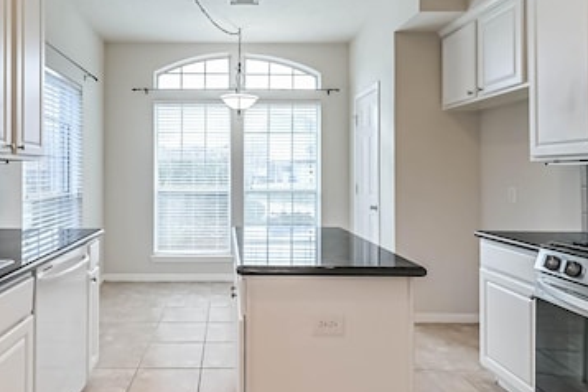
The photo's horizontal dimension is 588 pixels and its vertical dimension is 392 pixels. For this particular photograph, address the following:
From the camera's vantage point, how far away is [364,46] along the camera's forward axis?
5131 mm

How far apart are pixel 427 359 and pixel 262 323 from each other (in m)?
2.08

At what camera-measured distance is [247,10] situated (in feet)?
14.8

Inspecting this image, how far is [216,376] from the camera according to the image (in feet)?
10.4

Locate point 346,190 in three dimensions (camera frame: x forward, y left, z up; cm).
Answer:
(589, -57, 8)

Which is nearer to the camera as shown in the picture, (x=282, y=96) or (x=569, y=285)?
(x=569, y=285)

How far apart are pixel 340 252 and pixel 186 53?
404cm

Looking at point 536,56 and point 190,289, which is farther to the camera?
point 190,289

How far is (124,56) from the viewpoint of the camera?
5.44 metres

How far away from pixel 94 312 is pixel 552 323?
7.60ft

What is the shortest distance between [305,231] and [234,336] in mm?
1308

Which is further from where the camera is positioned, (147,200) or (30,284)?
(147,200)

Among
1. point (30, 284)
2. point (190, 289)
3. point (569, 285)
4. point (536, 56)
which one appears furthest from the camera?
point (190, 289)

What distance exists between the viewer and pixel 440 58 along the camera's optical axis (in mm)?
4317

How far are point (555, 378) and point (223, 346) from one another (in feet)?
6.78

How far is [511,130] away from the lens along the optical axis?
4016 mm

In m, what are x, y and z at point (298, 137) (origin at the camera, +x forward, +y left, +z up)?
(5.83, -0.03, 0.69)

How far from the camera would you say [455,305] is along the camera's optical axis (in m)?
4.46

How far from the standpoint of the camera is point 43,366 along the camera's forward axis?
6.76 ft

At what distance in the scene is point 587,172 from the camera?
317 cm

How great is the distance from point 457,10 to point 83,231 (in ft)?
10.1

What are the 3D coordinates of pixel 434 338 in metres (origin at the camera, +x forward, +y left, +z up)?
(4.08, -1.03, -1.07)

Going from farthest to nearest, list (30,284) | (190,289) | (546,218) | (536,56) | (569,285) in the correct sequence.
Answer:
(190,289)
(546,218)
(536,56)
(569,285)
(30,284)
